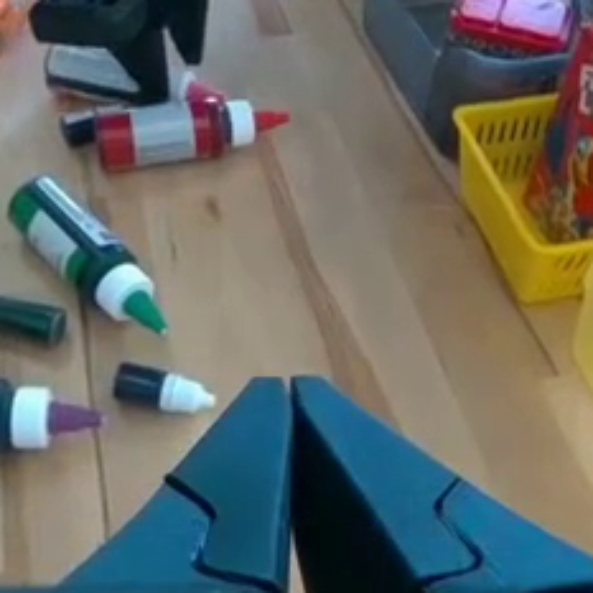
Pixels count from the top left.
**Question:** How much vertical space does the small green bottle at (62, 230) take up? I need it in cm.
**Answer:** As it sits, the small green bottle at (62, 230) is 3.5 cm tall.

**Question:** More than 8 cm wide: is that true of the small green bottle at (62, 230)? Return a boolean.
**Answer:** false

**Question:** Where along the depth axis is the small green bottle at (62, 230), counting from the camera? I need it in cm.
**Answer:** From the viewpoint of this photo, the small green bottle at (62, 230) is 43.2 cm away.

